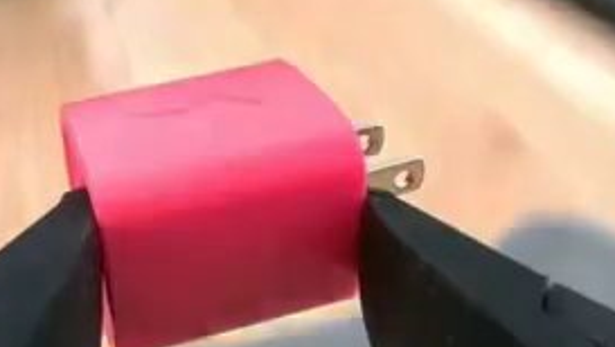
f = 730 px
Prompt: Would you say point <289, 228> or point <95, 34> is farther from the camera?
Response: point <95, 34>

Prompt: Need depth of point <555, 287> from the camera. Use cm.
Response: 8.1cm

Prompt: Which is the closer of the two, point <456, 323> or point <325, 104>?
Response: point <456, 323>

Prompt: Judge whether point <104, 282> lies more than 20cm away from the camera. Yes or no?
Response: no

